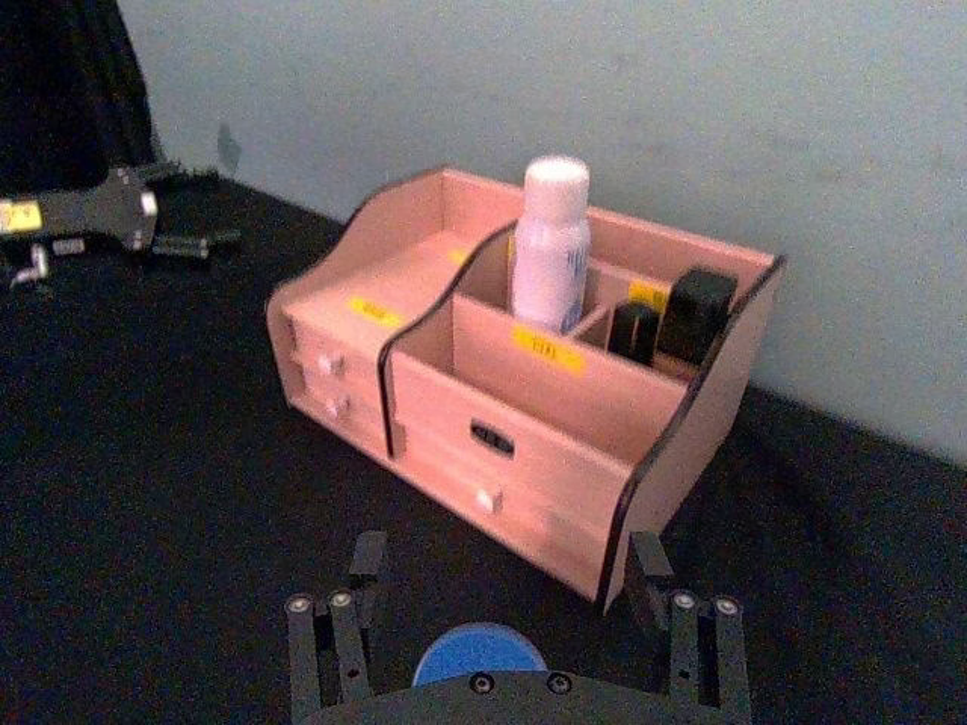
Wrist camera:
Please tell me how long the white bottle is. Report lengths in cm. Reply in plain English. Estimated 9.9cm.
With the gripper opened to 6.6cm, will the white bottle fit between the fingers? Yes.
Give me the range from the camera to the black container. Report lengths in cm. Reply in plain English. It's 29.9cm away.
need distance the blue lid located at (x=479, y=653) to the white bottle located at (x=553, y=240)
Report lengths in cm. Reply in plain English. 20.9cm
